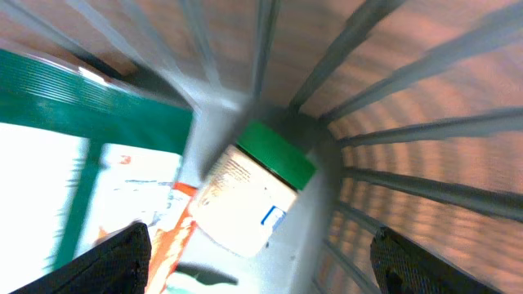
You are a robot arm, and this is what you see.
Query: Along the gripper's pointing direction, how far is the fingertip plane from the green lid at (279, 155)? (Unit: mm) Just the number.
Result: 100
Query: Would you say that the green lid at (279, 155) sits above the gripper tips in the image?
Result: yes
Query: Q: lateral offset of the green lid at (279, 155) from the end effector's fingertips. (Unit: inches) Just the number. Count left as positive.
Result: -0.5
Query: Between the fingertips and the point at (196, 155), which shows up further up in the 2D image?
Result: the point at (196, 155)
